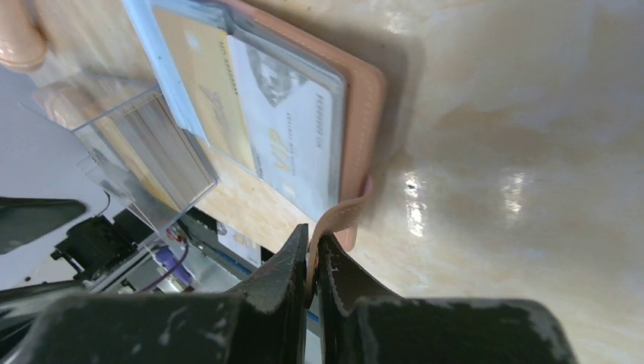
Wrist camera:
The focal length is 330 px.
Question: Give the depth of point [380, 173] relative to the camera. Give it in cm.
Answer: Maybe 13.8 centimetres.

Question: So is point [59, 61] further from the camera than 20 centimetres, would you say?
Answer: yes

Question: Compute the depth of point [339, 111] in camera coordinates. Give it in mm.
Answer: I'd estimate 112 millimetres.

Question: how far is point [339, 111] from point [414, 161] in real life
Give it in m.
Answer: Somewhere around 0.034 metres.

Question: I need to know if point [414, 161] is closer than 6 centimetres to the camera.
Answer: no

